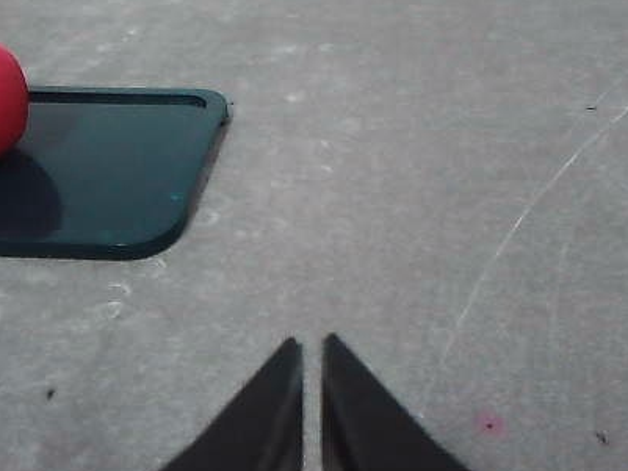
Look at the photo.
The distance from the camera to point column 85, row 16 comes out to 57.6 cm.
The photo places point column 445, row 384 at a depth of 26.7 cm.
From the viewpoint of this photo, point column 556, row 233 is 33.9 cm away.
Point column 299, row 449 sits 11.5 cm from the camera.
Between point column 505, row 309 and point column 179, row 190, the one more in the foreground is point column 505, row 309.
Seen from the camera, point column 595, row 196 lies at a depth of 36.3 cm.
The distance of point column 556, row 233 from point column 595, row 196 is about 4.2 cm.
